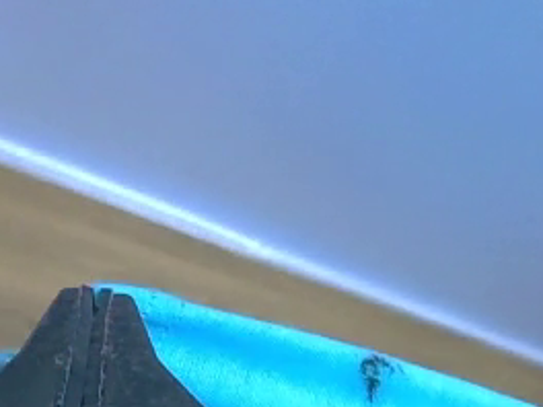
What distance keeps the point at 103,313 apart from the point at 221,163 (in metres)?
0.60

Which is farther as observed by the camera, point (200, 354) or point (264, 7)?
point (264, 7)

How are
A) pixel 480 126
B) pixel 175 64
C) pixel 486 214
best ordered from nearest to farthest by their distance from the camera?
1. pixel 175 64
2. pixel 480 126
3. pixel 486 214

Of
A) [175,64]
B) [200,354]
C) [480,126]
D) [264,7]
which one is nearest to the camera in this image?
[200,354]

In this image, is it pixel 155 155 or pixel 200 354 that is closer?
pixel 200 354

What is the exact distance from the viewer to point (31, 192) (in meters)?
0.69

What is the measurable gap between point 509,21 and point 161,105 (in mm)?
266

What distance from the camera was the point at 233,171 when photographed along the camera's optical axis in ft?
2.41

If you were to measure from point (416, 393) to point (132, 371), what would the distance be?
0.09 meters

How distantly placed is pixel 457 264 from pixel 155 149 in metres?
0.33

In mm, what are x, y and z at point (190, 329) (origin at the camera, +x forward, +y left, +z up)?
(156, 16, -25)

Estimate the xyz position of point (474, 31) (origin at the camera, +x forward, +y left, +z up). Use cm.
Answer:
(60.3, -14.0, 12.1)

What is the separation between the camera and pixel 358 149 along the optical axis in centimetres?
70.6

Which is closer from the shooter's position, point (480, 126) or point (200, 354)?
point (200, 354)

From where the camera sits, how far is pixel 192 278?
75.0 centimetres

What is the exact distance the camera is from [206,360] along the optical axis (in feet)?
0.52

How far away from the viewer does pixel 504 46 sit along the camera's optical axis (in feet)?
2.01

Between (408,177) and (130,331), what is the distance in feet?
2.09

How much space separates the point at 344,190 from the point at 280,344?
593mm

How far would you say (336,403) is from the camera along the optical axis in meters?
0.17

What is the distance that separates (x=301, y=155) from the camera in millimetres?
715

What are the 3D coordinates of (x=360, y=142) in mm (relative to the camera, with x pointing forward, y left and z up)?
(699, -72, 51)

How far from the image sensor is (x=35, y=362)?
100 mm
